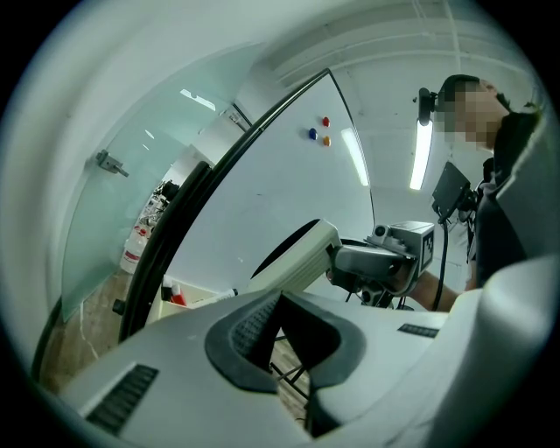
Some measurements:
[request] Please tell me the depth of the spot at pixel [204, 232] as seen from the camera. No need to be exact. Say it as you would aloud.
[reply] Eighteen centimetres.
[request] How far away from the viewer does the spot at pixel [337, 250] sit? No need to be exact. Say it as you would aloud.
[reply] Thirteen centimetres.
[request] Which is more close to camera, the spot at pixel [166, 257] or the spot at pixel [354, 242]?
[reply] The spot at pixel [166, 257].
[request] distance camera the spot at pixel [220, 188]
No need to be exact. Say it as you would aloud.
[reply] Eighteen centimetres.
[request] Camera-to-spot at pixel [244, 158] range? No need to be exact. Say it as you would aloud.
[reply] Twenty centimetres.
